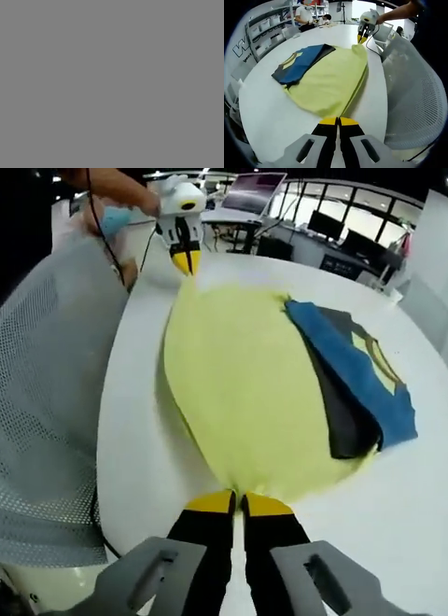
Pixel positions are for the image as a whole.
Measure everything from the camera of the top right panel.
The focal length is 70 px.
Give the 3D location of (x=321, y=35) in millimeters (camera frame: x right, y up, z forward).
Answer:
(-155, 479, 621)

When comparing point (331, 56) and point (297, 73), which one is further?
point (331, 56)

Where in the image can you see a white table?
(266, 112)

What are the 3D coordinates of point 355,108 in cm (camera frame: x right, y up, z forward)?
(4.5, -6.1, 17.3)

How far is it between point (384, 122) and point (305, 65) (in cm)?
33.3

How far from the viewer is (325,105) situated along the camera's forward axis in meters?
0.179

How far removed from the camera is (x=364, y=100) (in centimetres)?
18.4

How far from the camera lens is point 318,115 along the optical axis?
0.163 meters

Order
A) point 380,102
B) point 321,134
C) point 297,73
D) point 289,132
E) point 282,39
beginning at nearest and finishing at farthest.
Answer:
point 321,134 → point 289,132 → point 380,102 → point 297,73 → point 282,39

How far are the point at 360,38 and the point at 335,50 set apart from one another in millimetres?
147

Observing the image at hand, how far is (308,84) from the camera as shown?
0.735 feet

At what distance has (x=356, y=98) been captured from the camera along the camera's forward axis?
0.190 metres

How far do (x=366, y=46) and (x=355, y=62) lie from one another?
8.62 inches

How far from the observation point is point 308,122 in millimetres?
152

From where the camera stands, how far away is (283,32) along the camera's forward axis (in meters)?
1.385

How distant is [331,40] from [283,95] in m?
0.478

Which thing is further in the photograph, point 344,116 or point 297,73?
point 297,73

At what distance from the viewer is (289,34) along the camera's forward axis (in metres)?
1.410
